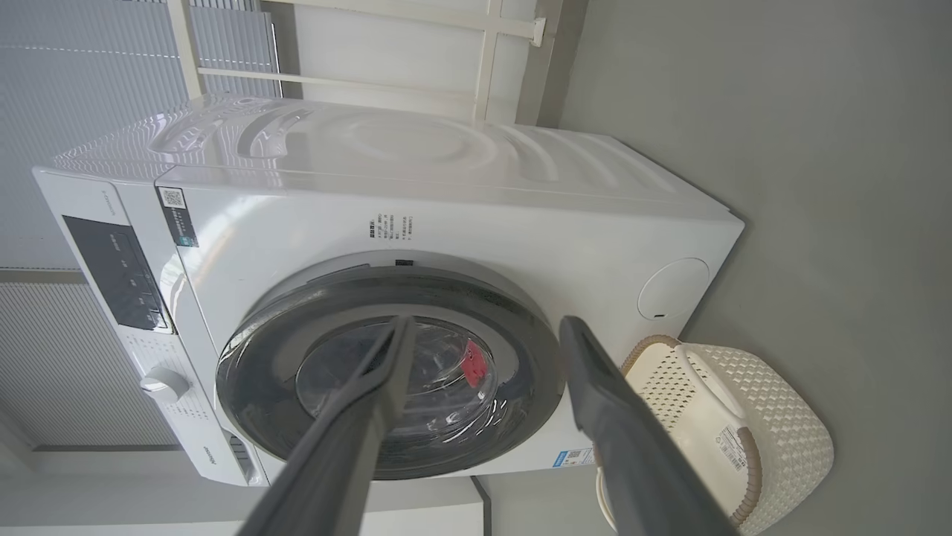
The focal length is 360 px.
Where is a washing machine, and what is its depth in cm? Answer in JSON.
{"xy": [282, 220], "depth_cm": 38.1}
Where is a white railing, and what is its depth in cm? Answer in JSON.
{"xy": [487, 21], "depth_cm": 107.8}
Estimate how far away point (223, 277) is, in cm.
41.1
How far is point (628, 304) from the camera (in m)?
0.519
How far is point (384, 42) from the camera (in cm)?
115.9
